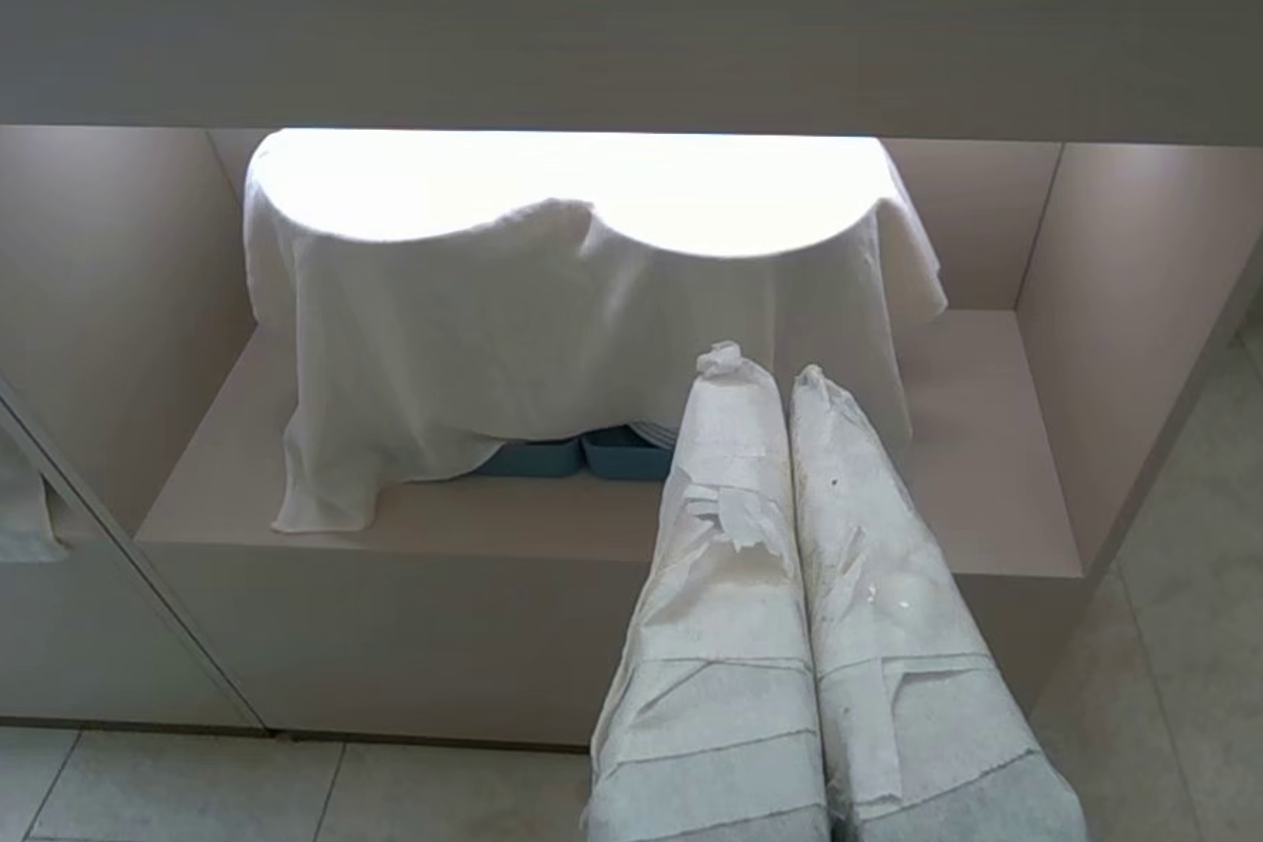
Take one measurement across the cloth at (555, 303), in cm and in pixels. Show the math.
True span ≈ 51.7 cm
Opposite edges: (293, 332), (937, 263)
Apparent span = √((937 - 293)² + (332 - 263)²) = 648 px
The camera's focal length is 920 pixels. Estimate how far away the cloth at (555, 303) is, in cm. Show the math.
Depth = focal length · true span / apparent span = 920 · 51.7 / 648 = 73.4 cm
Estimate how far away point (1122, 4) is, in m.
0.415
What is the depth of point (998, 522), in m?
0.804
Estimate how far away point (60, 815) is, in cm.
104.2
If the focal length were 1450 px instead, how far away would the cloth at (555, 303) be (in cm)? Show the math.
Depth = focal length · true span / apparent span = 1450 · 51.7 / 648 = 115.7 cm
